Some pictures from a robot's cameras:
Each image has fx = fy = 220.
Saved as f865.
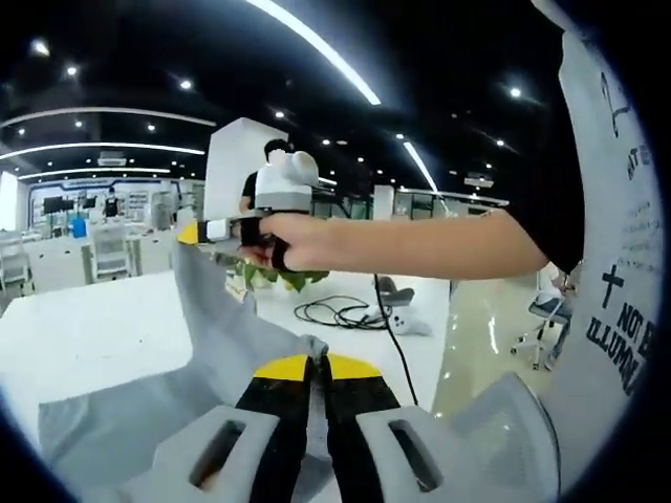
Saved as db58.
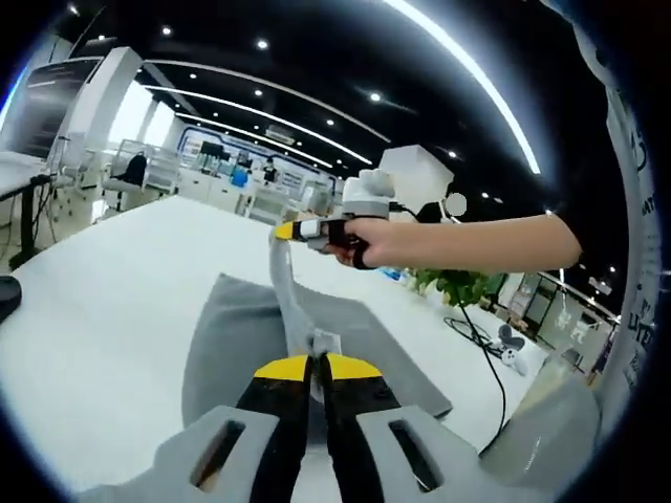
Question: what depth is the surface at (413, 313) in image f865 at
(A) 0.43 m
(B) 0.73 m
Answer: B

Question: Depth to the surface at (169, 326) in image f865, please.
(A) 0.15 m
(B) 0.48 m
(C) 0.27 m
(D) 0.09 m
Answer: B

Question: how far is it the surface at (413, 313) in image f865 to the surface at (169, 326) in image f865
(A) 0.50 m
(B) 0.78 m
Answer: B

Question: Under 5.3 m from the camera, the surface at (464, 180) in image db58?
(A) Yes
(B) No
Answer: A

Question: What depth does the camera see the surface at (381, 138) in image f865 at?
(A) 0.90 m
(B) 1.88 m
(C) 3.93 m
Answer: C

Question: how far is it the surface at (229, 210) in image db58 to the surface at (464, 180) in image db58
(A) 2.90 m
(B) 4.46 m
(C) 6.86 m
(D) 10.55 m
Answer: B

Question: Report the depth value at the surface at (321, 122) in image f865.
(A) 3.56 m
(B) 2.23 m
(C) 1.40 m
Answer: A

